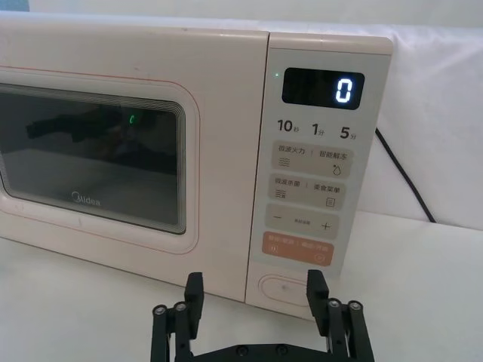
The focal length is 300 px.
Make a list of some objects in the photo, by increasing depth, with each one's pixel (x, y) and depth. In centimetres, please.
pink microwave oven: [149, 148], 26.4 cm
black power cord: [415, 191], 49.7 cm

